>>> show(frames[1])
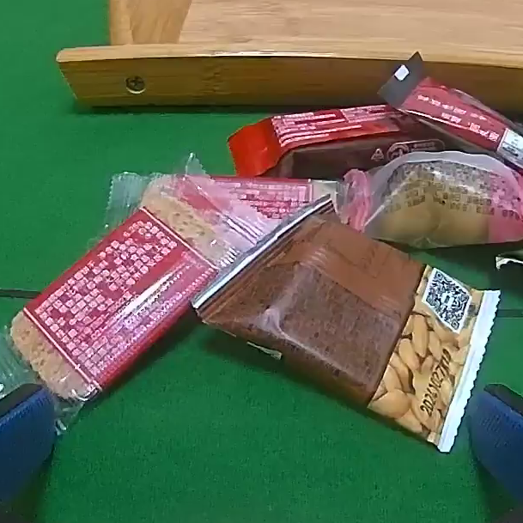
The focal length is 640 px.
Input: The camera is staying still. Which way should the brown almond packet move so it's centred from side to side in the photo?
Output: left
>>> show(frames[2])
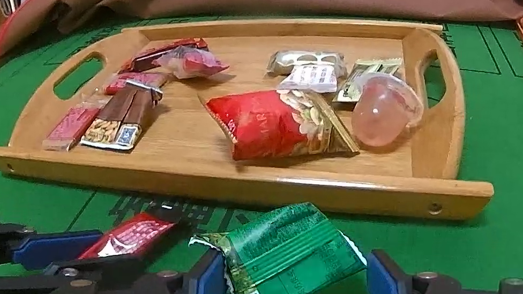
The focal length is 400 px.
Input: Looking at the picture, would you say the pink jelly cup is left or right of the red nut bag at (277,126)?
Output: right
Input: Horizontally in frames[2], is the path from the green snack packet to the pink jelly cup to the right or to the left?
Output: right
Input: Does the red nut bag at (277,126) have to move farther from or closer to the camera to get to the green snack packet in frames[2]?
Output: closer
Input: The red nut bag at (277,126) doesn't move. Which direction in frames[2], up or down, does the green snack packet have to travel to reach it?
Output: up
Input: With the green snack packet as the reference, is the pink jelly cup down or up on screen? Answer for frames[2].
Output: up
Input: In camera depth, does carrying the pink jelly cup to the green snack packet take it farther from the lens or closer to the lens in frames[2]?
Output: closer
